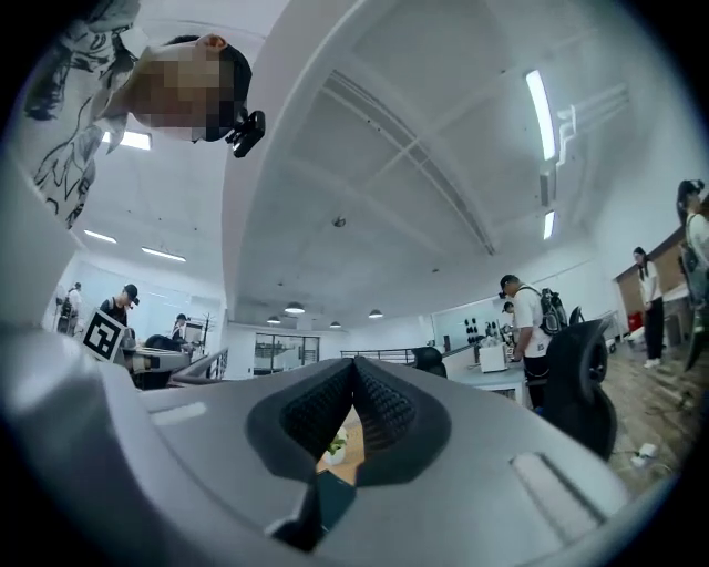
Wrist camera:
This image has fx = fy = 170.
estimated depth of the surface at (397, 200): 2821 millimeters
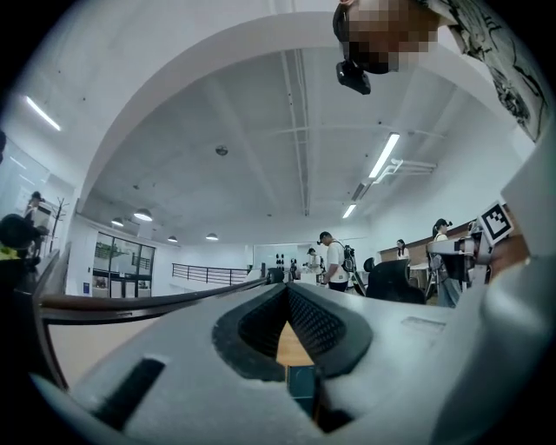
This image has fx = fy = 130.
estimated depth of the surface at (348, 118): 1823 millimeters
